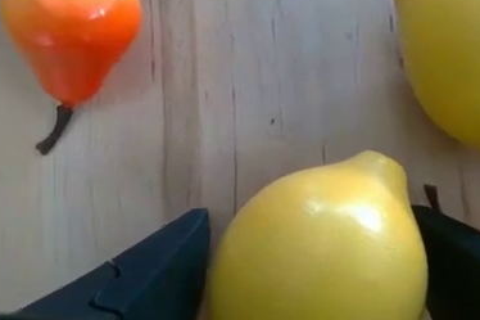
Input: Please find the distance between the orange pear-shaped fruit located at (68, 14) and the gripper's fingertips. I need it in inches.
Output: 3.0 in
